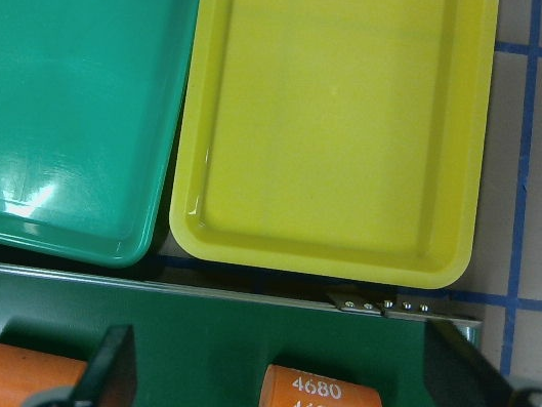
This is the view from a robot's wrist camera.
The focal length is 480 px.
### What left/right and up/down correction puts the orange cylinder @ (287, 387) dead ahead of the jaws, in cm? Round it.
Right by 2 cm; down by 13 cm.

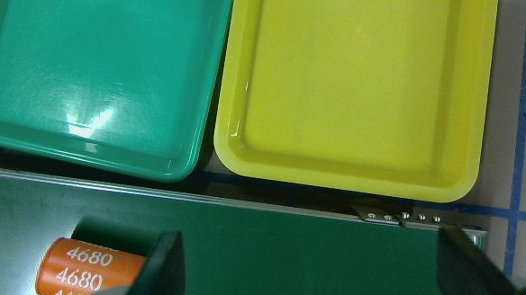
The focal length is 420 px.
### What left/right and up/down correction puts the orange cylinder @ (77, 268) dead ahead of the jaws, in cm? Round it.
Left by 17 cm; down by 11 cm.

